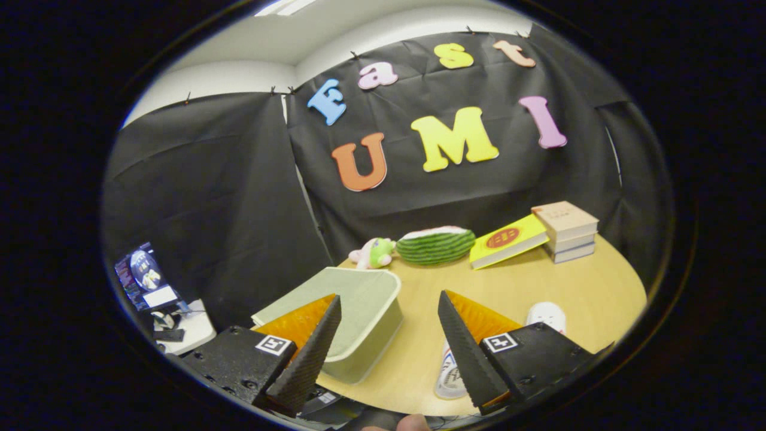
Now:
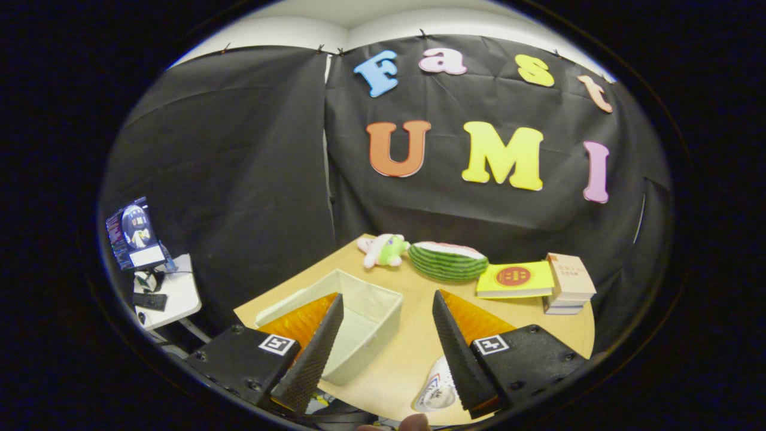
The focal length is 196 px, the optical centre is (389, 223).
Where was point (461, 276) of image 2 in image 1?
[450, 253]
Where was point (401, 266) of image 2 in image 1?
[393, 264]
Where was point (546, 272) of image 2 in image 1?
[534, 223]
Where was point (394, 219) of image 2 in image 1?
[378, 228]
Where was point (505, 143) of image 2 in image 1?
[451, 128]
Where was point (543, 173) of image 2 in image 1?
[494, 141]
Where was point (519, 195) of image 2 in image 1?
[480, 167]
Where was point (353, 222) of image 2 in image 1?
[346, 245]
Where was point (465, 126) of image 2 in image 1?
[412, 125]
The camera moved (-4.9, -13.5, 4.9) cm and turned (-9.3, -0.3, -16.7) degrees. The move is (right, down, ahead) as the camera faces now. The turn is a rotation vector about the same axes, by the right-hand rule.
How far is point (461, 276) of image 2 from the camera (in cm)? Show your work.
Match in image 1: (450, 253)
Lens distortion: too large to triangulate
Depth by eye ≈ 59.4 cm
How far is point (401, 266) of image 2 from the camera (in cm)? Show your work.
Match in image 1: (393, 264)
Lens distortion: too large to triangulate
Depth by eye ≈ 75.6 cm
